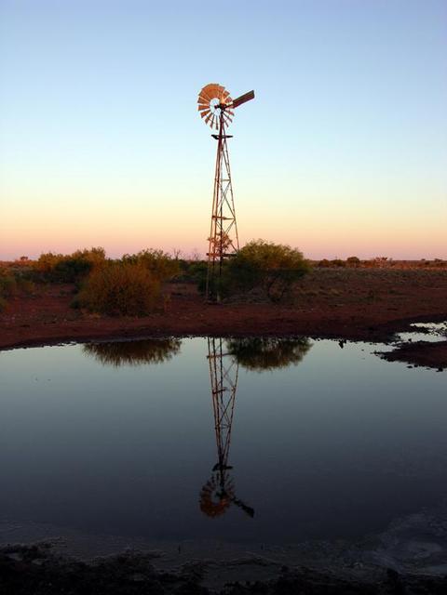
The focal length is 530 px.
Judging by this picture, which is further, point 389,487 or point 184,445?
point 184,445

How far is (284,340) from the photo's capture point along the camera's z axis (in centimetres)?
2008

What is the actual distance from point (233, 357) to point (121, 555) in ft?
38.4

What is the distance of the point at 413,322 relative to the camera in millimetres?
23328

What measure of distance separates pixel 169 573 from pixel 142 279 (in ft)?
74.3

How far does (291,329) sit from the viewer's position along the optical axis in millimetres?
21859

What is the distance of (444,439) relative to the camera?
9.06m

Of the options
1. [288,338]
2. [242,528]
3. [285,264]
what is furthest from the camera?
[285,264]

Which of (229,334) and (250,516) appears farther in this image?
(229,334)

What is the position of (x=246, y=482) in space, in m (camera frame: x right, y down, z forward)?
(0.32, 2.56, 7.34)

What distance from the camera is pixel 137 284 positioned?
2695 cm

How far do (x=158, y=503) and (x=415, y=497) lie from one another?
10.9 feet

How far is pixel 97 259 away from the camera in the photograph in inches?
1816

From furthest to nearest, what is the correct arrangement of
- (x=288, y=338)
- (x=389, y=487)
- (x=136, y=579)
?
(x=288, y=338) → (x=389, y=487) → (x=136, y=579)

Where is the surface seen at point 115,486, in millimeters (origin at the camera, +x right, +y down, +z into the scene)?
(-1486, 2596, 7273)

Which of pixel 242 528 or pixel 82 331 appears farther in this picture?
pixel 82 331

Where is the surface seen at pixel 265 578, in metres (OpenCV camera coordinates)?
(0.40, 2.68, 5.05)

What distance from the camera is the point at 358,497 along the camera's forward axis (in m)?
6.89

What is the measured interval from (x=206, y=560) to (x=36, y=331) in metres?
17.4

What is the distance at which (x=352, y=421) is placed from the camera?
1012 cm

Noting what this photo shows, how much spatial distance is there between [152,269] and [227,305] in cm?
917

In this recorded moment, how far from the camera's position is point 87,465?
8.06m

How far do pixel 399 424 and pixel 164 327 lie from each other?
13.9 meters
